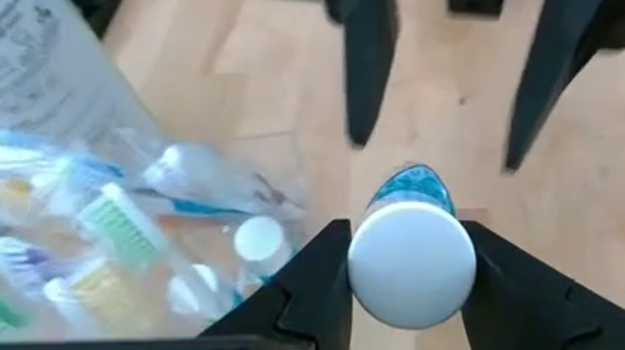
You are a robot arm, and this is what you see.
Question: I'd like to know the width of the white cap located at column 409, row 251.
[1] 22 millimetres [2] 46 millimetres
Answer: [1] 22 millimetres

